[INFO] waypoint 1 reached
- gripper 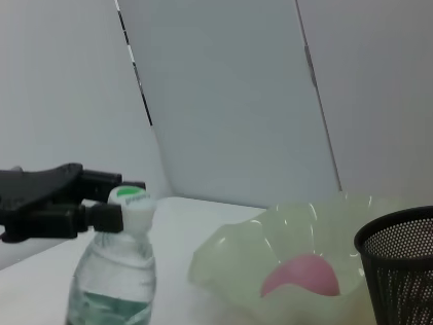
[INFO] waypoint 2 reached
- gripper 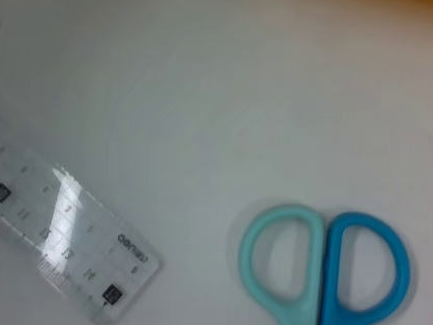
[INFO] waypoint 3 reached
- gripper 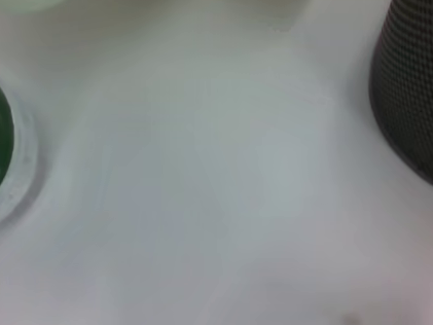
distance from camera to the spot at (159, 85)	8.5 inches
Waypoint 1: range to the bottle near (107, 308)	17.2 inches
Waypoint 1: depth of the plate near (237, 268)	24.2 inches
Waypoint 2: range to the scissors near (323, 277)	8.1 inches
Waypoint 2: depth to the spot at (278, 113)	8.4 inches
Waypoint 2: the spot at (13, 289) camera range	8.3 inches
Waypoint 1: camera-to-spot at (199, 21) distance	33.2 inches
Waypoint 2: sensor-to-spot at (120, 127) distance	8.5 inches
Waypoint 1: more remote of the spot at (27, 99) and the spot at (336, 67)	the spot at (27, 99)
